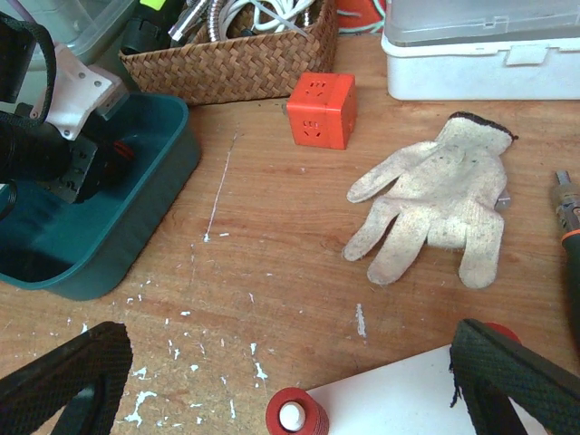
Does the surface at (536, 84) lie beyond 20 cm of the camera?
yes
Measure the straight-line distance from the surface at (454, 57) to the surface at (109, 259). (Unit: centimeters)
38.4 cm
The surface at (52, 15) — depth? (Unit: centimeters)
38.9 cm
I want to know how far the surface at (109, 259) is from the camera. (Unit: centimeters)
31.0 cm
